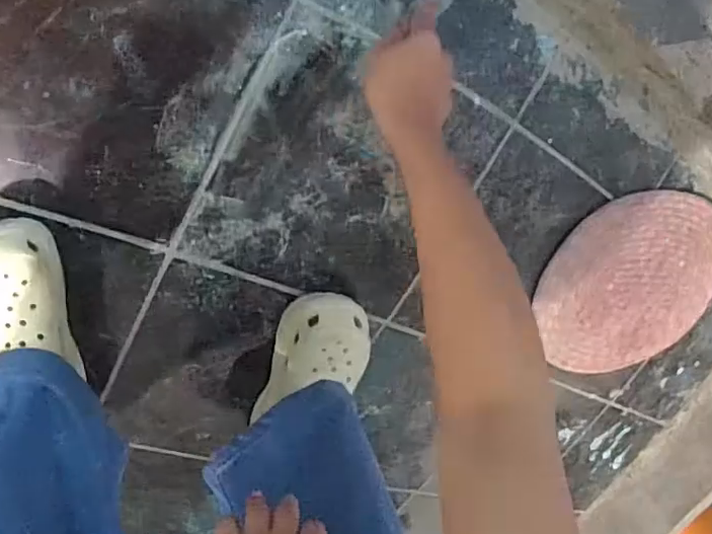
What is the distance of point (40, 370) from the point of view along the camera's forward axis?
1.788 feet

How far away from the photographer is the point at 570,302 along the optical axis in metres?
0.917

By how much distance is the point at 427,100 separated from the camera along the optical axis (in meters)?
0.459

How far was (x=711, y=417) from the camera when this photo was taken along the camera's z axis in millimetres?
1241

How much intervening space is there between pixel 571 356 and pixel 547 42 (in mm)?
521

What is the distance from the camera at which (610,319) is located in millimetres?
977

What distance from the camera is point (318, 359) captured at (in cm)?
72.4

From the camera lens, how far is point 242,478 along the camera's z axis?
2.236 feet

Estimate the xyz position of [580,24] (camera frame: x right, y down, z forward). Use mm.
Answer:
(283, -291, 680)

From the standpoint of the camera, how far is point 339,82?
630mm

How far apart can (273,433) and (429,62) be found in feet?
1.450

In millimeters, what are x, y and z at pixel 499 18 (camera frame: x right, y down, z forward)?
(170, -272, 643)

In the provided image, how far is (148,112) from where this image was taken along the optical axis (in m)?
0.573

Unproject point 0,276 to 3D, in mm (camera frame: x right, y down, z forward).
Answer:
(-335, 3, 526)
